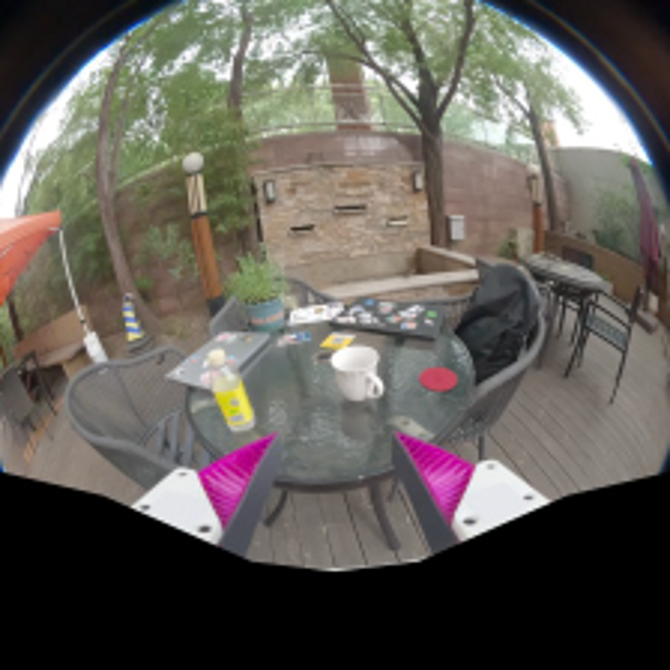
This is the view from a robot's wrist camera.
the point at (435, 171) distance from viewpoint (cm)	333.7
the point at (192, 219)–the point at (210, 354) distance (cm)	254.7
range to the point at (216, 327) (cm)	112.7
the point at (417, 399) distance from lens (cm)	53.3
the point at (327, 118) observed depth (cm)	295.7
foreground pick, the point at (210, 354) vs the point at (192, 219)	point at (210, 354)
